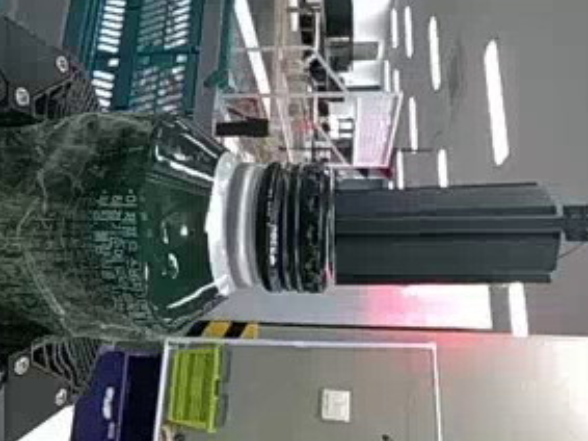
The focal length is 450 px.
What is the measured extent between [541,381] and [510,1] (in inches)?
145.95

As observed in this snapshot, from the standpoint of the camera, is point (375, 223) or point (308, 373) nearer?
point (375, 223)

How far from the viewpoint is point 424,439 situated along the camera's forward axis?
195.7cm

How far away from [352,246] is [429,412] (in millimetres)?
970

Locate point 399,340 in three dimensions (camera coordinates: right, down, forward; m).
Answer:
(0.488, 0.554, 2.110)

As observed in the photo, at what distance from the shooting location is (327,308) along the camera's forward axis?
2.197 m

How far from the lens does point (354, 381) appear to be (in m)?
2.050

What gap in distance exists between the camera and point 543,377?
6.472ft

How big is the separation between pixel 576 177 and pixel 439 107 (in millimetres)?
3734

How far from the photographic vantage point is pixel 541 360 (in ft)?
6.536

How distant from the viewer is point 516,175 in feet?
13.018

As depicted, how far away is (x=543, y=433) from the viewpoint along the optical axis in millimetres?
1909

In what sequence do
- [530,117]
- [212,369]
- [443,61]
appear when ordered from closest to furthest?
1. [212,369]
2. [530,117]
3. [443,61]

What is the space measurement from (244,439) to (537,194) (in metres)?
1.579

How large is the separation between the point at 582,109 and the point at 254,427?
2.787 meters

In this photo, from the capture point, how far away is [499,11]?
14.824ft

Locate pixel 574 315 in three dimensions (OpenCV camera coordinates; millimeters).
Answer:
(1788, 606, 2958)

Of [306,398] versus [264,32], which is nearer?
[306,398]

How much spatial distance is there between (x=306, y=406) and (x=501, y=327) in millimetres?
2251

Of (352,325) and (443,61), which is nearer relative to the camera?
(352,325)

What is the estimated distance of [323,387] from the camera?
2.055m

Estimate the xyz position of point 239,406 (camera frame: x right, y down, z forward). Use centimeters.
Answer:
(-25.3, 86.7, 207.4)

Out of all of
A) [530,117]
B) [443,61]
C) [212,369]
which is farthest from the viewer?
[443,61]
